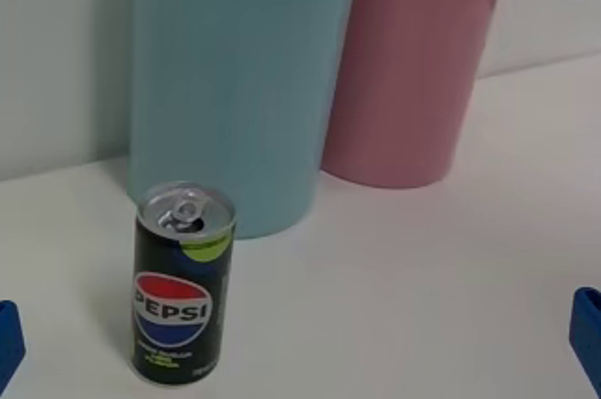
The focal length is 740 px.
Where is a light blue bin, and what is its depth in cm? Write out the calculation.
Pixel: (236, 34)
Edges: (133, 40), (332, 82)
Apparent size = √((332 − 133)² + (82 − 40)²) = 203 px
Actual size ≈ 14.1 cm
Depth = focal length × actual size / apparent size = 740 × 14.1 / 203 = 51.4 cm
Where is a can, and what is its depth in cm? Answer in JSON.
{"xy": [183, 245], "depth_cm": 36.4}
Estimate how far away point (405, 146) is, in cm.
61.8
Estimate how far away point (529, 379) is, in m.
0.44
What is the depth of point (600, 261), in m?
0.57
